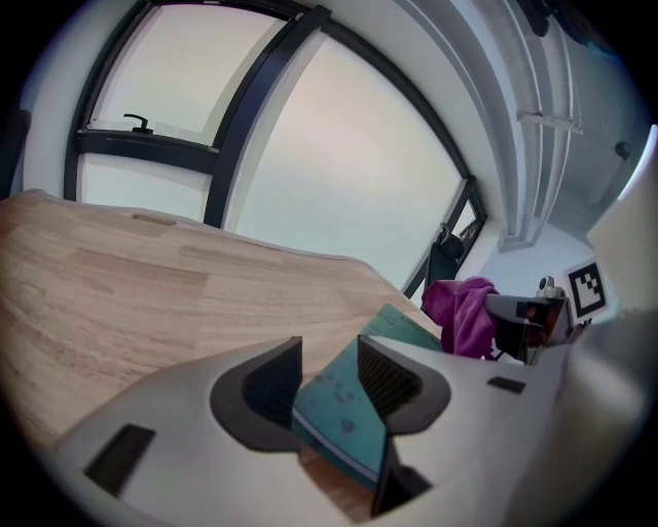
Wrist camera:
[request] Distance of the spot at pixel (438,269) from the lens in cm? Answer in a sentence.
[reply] As far as I can tell, the spot at pixel (438,269) is 72.3 cm from the camera.
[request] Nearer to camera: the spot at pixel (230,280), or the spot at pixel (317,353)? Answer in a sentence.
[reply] Out of the spot at pixel (230,280) and the spot at pixel (317,353), closest to the camera is the spot at pixel (317,353).
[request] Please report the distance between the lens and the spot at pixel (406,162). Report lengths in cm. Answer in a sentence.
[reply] Looking through the camera, the spot at pixel (406,162) is about 81.3 cm away.
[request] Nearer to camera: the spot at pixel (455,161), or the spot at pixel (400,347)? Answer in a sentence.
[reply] Of the two, the spot at pixel (455,161) and the spot at pixel (400,347), the one nearest the camera is the spot at pixel (400,347).
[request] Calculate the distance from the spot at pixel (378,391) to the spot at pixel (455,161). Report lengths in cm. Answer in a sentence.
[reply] The distance from the spot at pixel (378,391) to the spot at pixel (455,161) is 156.7 cm.
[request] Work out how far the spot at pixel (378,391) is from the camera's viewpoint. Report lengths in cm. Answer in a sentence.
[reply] From where the picture was taken, the spot at pixel (378,391) is about 8.2 cm away.
